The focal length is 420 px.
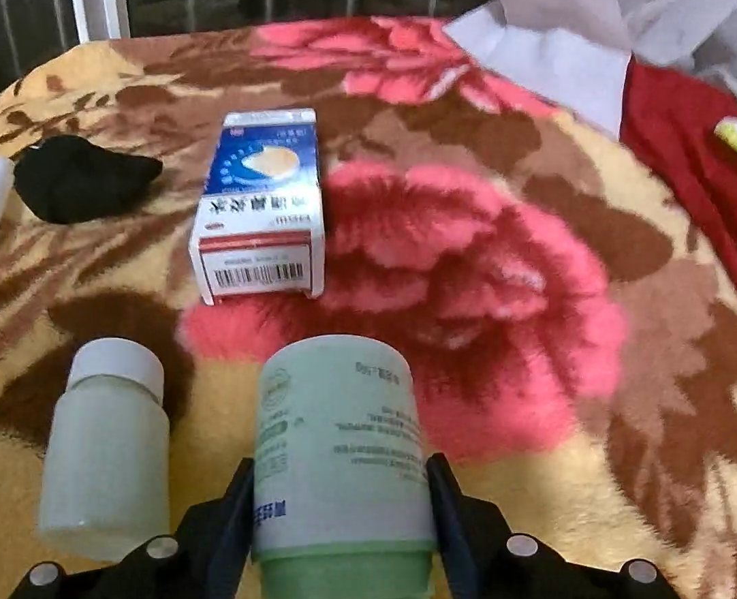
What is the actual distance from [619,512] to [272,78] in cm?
37.4

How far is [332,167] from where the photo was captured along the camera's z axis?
23.4 cm

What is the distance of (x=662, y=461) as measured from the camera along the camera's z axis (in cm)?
13.9

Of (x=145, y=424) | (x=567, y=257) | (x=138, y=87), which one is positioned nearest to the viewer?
(x=145, y=424)

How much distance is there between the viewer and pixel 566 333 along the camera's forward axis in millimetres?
177

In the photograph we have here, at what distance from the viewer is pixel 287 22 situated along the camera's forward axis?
485mm

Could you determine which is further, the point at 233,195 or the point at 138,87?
the point at 138,87

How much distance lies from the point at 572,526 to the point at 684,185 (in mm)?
301

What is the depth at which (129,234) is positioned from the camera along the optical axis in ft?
0.61

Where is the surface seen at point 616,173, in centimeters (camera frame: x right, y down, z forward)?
(19.5, -10.7, 28.1)

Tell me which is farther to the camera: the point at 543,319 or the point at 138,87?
the point at 138,87

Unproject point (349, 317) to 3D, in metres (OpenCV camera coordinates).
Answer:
(-0.007, 0.007, 0.168)

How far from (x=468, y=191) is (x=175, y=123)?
21.4 cm

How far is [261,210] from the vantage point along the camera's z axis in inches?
6.23

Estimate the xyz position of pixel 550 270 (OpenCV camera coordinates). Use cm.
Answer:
(9.2, -1.7, 19.9)

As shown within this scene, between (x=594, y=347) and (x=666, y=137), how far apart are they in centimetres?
25.4

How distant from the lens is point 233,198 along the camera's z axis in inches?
6.40

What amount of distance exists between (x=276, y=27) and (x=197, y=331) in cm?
39.6

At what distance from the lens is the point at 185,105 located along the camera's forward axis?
0.945 feet

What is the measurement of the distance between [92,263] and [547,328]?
0.710 ft

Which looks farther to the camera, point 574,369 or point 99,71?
point 99,71

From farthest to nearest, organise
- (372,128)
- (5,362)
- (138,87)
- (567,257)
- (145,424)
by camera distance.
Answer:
(138,87), (372,128), (567,257), (5,362), (145,424)

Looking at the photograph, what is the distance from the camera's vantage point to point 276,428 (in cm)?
9.6
